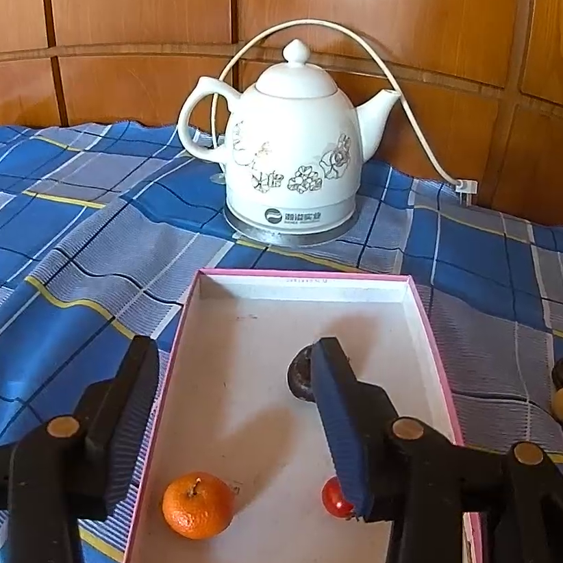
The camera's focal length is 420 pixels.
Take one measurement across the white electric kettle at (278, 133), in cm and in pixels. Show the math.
Real size ~ 20.2 cm
Endpoints: (240, 232), (309, 56)
Size in the image = sqrt((309 - 240)**2 + (232 - 56)**2) = 189 px
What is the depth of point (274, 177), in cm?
40.1
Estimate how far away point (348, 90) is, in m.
0.533
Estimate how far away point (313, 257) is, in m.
0.417
